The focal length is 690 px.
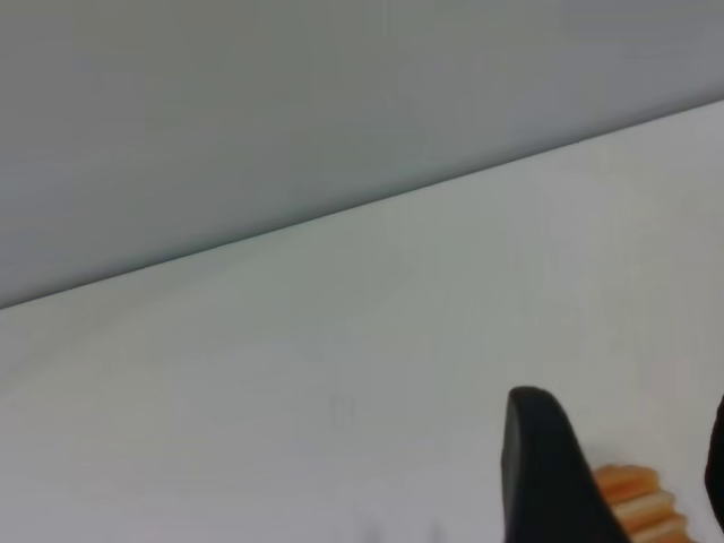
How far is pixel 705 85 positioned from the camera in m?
0.564

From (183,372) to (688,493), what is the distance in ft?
1.119

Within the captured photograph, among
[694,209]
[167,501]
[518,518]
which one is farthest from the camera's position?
[694,209]

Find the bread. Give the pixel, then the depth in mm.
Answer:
(638,502), 395 mm

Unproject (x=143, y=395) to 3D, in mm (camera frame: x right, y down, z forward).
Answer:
(-158, 81, 487)

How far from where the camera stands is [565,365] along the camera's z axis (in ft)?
1.562

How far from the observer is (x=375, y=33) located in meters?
0.430

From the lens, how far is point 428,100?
496 millimetres

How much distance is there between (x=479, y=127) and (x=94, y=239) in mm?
304

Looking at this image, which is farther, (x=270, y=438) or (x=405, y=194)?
(x=405, y=194)

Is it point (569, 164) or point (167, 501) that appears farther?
point (569, 164)

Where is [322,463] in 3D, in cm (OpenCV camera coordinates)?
(-3.1, 12.0, 45.5)

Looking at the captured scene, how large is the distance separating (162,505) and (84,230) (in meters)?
0.206

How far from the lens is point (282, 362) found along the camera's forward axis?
49.2 centimetres

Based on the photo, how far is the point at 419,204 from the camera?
0.550 meters

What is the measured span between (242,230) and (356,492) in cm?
23.2

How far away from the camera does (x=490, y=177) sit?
55.7 centimetres

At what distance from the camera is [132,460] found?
464 mm
